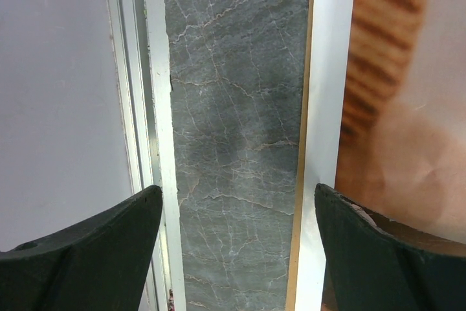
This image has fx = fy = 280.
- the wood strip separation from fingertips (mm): 42
